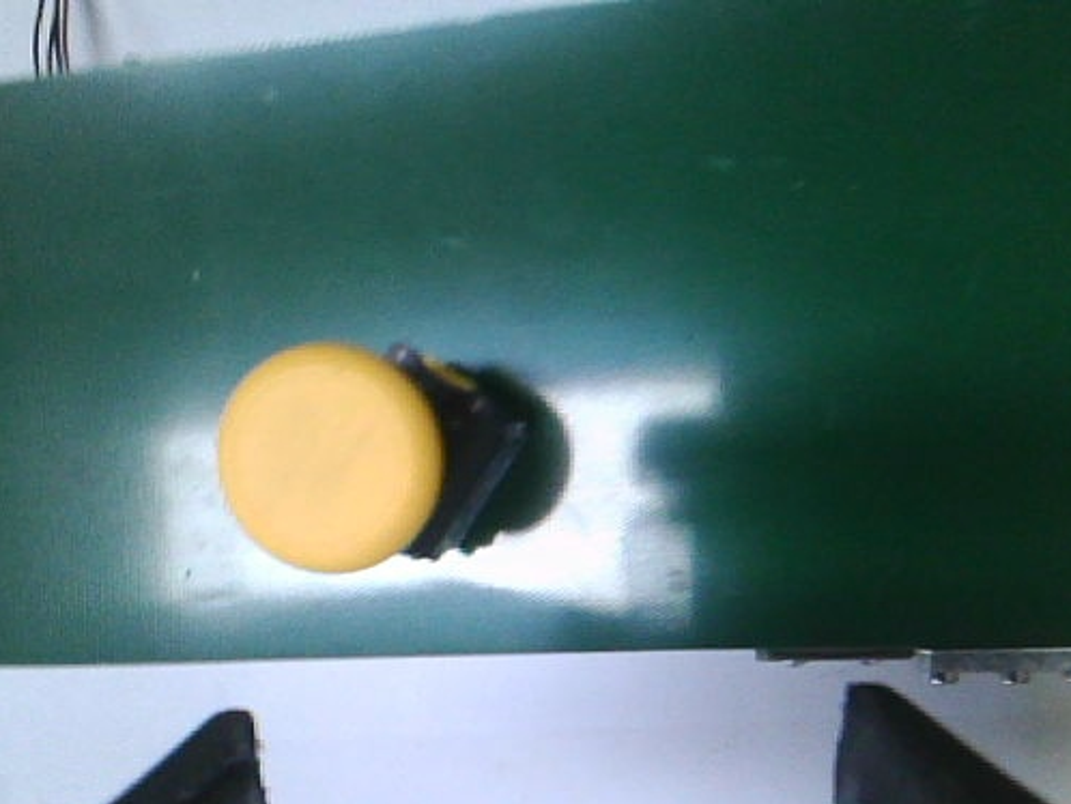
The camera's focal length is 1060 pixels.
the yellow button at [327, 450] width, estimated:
1.5 inches
